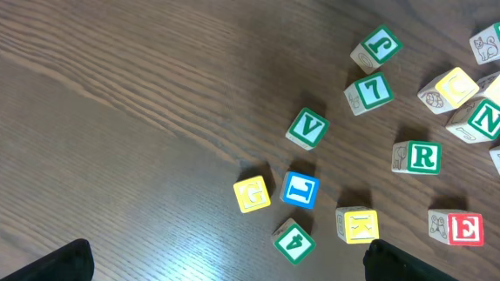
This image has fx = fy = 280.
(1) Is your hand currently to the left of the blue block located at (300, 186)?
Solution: yep
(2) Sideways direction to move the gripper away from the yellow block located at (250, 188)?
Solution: left
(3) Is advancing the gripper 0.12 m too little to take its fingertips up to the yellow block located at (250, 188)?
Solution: yep
